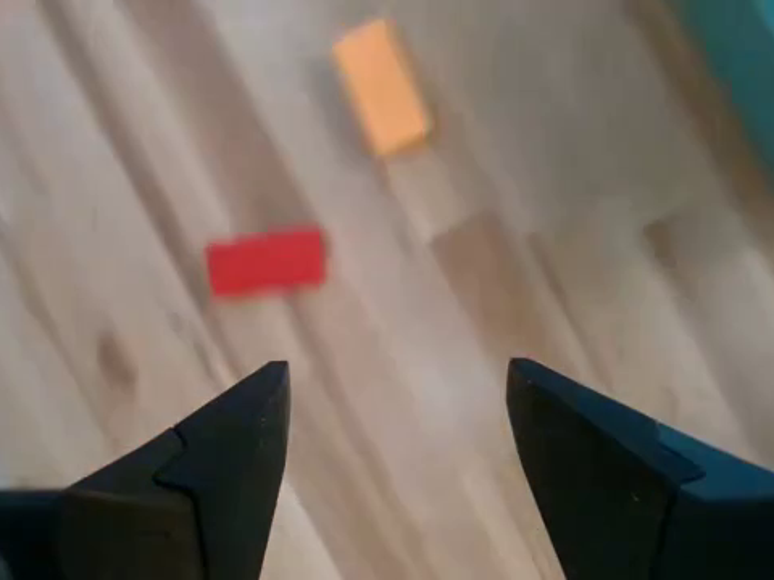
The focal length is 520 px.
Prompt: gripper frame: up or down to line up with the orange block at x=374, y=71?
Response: Up

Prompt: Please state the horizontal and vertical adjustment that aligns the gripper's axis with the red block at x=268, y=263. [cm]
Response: Left by 5.9 centimetres / down by 3.1 centimetres

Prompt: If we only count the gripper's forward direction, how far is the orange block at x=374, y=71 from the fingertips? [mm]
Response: Approx. 180 millimetres

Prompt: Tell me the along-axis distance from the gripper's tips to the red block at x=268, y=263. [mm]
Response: Approx. 179 millimetres

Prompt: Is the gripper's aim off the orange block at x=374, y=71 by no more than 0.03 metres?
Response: No

